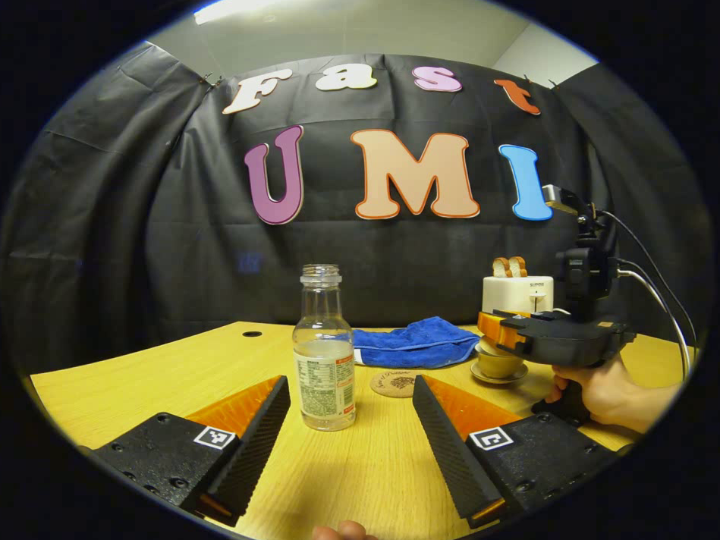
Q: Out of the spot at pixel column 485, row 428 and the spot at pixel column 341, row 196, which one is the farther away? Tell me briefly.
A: That would be the spot at pixel column 341, row 196.
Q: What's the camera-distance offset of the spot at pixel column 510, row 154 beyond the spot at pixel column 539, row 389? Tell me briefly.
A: 0.355 m behind.
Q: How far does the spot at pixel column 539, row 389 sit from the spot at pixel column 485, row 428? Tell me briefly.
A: That's roughly 0.274 m.
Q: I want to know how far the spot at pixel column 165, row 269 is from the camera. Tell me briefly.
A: It's roughly 0.669 m from the lens.
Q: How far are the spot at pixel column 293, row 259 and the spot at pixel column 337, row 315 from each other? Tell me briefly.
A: It comes to 0.495 m.
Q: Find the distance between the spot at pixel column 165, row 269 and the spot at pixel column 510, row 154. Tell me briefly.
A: They're about 1.265 m apart.
